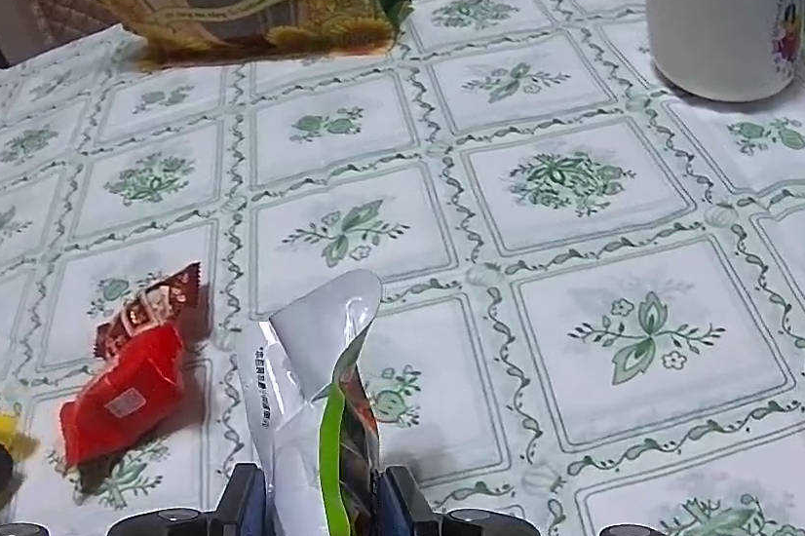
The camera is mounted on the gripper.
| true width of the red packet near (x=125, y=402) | 26 mm |
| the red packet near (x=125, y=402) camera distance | 248 mm |
